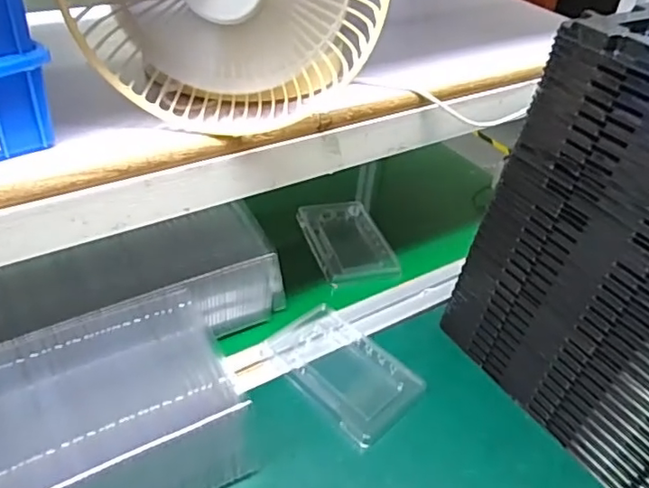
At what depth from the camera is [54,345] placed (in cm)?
41.0

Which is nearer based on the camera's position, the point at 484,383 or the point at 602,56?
the point at 602,56

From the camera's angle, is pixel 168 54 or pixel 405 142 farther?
pixel 405 142

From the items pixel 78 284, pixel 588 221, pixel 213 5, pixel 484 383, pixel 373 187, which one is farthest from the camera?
pixel 373 187

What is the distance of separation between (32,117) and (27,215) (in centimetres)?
5.9

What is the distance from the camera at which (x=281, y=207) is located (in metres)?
0.95

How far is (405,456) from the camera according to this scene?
473mm

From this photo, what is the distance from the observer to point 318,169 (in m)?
0.46

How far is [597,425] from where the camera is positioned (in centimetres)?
46.4

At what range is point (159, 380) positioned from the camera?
42.1cm

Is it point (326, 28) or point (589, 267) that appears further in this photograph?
point (589, 267)

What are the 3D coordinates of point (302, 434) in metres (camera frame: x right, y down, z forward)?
(-0.018, 0.155, 0.474)

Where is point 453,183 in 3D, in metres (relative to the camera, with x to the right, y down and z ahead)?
(0.219, -0.102, 0.989)

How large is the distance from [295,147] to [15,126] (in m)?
0.19

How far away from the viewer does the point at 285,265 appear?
0.95 metres

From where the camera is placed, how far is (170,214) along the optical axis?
0.40m

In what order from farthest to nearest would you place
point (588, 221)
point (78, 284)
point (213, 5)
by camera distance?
1. point (78, 284)
2. point (588, 221)
3. point (213, 5)

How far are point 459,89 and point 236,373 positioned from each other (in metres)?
0.31

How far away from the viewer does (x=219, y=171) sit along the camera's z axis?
0.41 meters

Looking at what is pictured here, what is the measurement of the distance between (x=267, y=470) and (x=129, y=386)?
0.411 ft

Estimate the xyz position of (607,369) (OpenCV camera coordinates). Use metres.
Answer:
(0.212, 0.094, 0.443)

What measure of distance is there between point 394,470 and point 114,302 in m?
0.26

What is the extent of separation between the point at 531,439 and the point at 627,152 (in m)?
0.25
